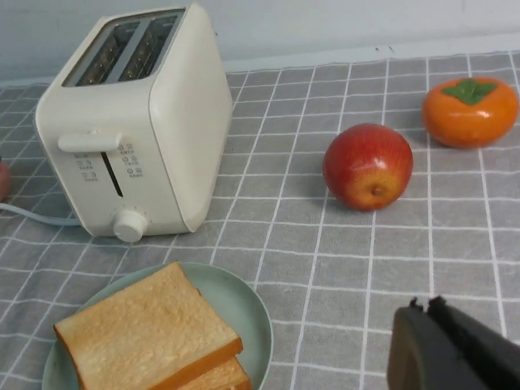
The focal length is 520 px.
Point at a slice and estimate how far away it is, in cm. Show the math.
Position in the image: (147, 339)
Edge pixels: (78, 378), (212, 308)
Size in pixels = √((212 - 78)² + (378 - 308)²) = 151 px
Physical size ≈ 11.1 cm
Distance from the camera = focal length × physical size / size in pixels = 520 × 11.1 / 151 = 38.2 cm
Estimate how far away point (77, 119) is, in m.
0.444
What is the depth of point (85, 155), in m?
0.461
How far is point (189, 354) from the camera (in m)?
0.380
